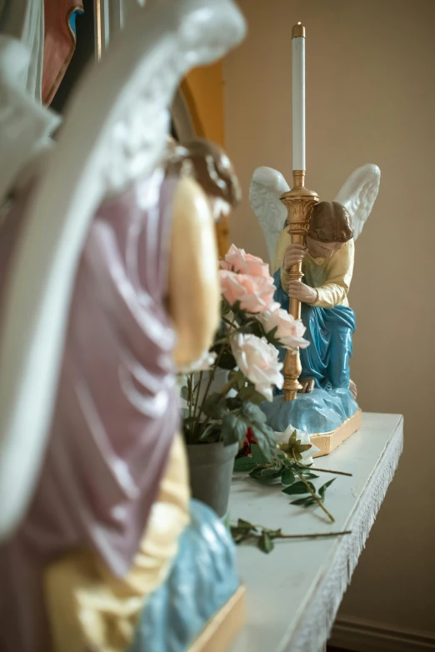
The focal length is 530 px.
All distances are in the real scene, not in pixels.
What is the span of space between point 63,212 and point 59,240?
18 millimetres

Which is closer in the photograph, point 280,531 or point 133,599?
point 133,599

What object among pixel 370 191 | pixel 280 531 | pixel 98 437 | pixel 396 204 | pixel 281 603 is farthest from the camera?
pixel 396 204

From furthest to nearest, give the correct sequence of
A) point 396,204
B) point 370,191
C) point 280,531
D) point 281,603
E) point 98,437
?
point 396,204, point 370,191, point 280,531, point 281,603, point 98,437

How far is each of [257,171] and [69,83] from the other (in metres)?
0.60

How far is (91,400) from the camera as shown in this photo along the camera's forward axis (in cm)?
37

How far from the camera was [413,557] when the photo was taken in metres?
1.96

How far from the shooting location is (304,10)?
211 cm

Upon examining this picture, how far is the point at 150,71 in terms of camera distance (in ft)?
1.21

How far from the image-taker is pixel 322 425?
1.12 m

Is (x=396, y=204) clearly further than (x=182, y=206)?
Yes

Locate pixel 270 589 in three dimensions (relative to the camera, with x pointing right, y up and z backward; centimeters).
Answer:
(6, -30, -60)

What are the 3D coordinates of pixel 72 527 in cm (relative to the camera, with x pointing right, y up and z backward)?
(-10, -14, -37)

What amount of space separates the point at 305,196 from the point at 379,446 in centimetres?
58

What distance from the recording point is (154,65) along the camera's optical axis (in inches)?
14.5

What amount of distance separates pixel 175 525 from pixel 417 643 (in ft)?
6.25

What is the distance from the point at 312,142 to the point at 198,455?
1.76m

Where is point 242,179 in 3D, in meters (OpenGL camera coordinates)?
(0.11, 0.63, -2.28)

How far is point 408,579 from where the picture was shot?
1.96m

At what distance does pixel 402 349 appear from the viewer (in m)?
2.00

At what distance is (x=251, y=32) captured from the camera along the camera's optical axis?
221cm

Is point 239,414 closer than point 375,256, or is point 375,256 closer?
point 239,414

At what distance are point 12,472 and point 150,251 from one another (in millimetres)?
179
